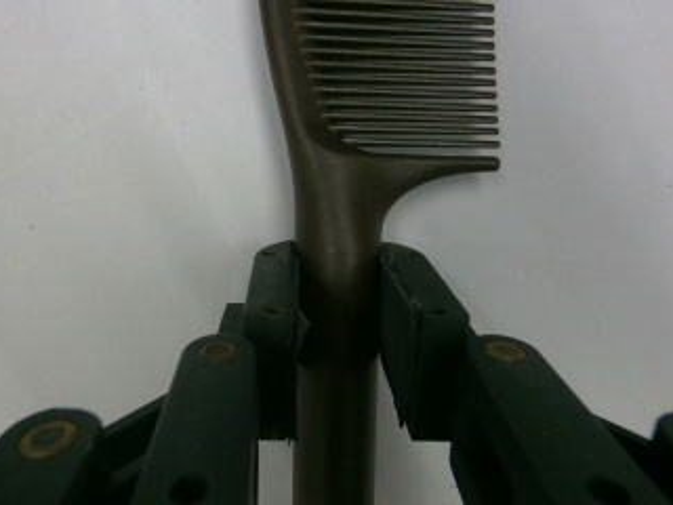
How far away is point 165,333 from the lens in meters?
0.109

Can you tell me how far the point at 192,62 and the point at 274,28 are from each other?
30 millimetres

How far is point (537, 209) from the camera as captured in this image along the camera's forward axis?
0.112m

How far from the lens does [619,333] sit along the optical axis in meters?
0.118

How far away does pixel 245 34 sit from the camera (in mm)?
102

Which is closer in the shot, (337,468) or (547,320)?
(337,468)

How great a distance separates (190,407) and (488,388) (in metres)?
0.039

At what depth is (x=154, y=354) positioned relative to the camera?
110 mm

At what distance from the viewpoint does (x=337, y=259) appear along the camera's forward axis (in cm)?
8.4

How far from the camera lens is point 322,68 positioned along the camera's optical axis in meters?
0.082

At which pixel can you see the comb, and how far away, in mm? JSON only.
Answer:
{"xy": [331, 198], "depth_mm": 82}

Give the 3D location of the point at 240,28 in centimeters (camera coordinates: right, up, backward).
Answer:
(-2.2, 5.1, -10.1)

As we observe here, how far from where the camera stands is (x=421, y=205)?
0.110m

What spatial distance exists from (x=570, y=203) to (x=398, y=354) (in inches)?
2.49

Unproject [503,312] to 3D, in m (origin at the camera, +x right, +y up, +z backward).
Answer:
(0.040, -0.015, -0.115)

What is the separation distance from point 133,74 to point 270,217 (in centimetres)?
4.5

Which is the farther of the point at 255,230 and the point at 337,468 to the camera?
the point at 255,230
